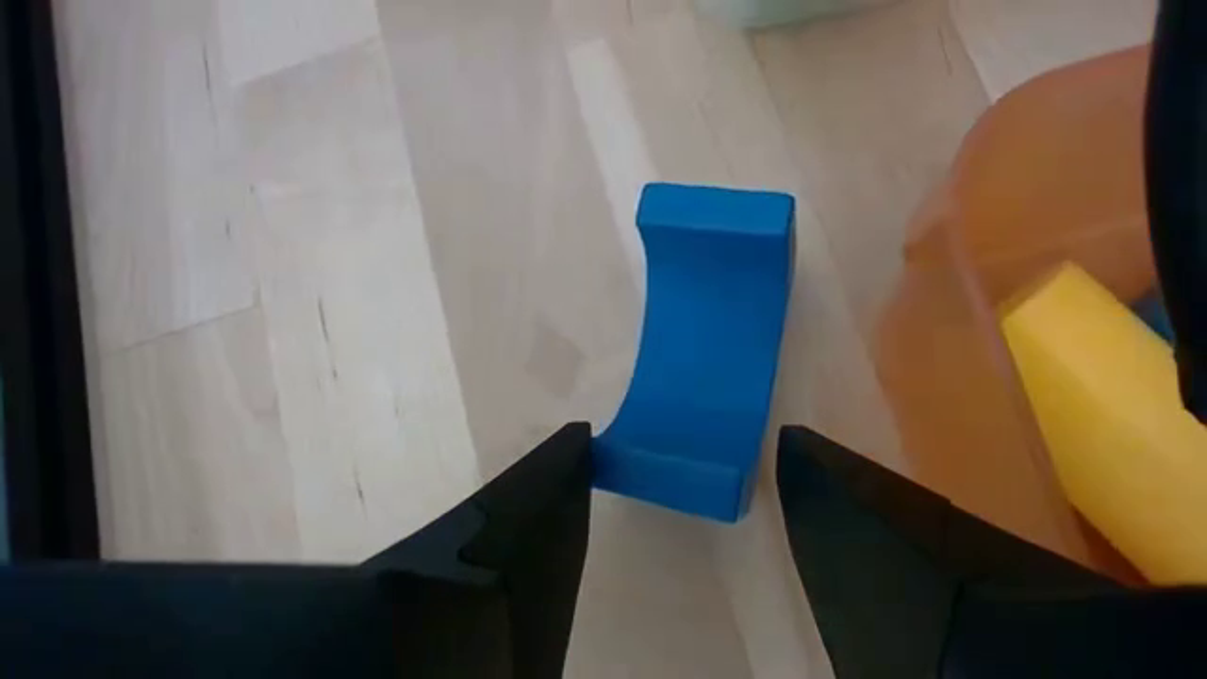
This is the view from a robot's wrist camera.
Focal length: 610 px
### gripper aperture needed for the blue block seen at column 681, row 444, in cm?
2.5

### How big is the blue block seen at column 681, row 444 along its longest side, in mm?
55

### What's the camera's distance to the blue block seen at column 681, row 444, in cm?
10.8

